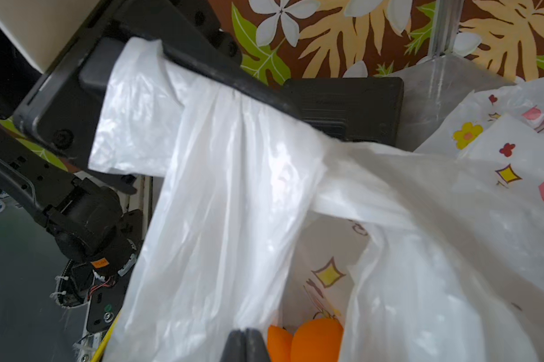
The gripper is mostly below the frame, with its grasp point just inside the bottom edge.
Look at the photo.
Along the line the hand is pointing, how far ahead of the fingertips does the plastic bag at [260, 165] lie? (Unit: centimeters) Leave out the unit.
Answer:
3
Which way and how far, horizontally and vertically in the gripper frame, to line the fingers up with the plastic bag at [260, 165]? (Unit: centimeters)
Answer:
right: 1 / up: 5
